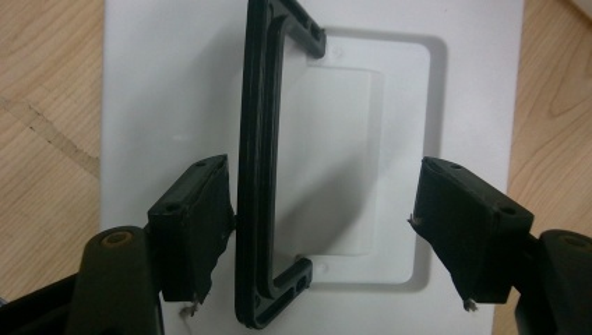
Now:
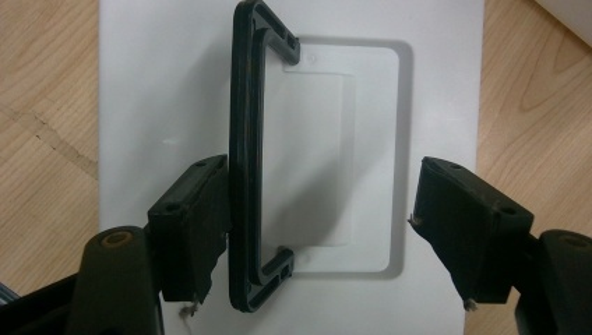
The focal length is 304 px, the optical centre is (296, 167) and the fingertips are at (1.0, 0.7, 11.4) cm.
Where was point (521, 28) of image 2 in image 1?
[554, 28]
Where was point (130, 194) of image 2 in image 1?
[135, 195]
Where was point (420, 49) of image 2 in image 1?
[455, 46]
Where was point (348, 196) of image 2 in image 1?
[370, 201]
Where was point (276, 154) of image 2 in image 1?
[291, 154]
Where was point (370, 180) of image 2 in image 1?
[395, 185]
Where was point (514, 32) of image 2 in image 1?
[546, 33]
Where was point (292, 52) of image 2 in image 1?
[316, 44]
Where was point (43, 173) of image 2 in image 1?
[37, 169]
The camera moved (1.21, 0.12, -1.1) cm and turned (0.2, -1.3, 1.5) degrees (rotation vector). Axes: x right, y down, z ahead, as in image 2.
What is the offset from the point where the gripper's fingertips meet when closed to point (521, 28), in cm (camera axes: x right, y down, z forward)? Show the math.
Match in image 1: (554, 28)
Lens distortion: small
With the camera's turn undone = (554, 28) rotated by (-0.2, 1.3, -1.5) degrees = (562, 20)
Shift in x = 562 − 521 = 41 px
Pixels from centre = 562 − 296 = 266 px
Depth = (focal length × move right − pixels from centre × move ahead) ÷ shift = (304 × 1.21 − 266 × (-1.1)) ÷ 41 = (367.84 − (-292.6)) ÷ 41 = 660.44 ÷ 41 = 16.1 cm
Right of the camera ≈ 12.1 cm
Down from the camera ≈ -7.5 cm
From the fingertips = (right, down, depth) − fingertips = (12.1, -7.5, 16.1) − (1.0, 0.7, 11.4) = (11.1, -8.2, 4.7) cm
Is that point where the fingertips would close? no
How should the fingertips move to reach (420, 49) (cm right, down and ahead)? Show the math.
Match in image 1: (455, 46)
Lens distortion: small
With the camera's turn undone = (455, 46) rotated by (-0.2, 1.3, -1.5) degrees = (460, 42)
Shift in x = 460 − 420 = 40 px
Pixels from centre = 460 − 296 = 164 px
Depth = (focal length × move right − pixels from centre × move ahead) ÷ shift = (304 × 1.21 − 164 × (-1.1)) ÷ 40 = (367.84 − (-180.4)) ÷ 40 = 548.24 ÷ 40 = 13.7 cm
Right of the camera = (x − centre x) × depth ÷ focal length = (420 − 296) × 13.7 ÷ 304 = 5.6 cm
Down from the camera = (y − centre y) × depth ÷ focal length = (49 − 167) × 13.7 ÷ 304 = -5.3 cm
From the fingertips = (right, down, depth) − fingertips = (5.6, -5.3, 13.7) − (1.0, 0.7, 11.4) = (4.6, -6.0, 2.3) cm
Is that point where the fingertips would close? no
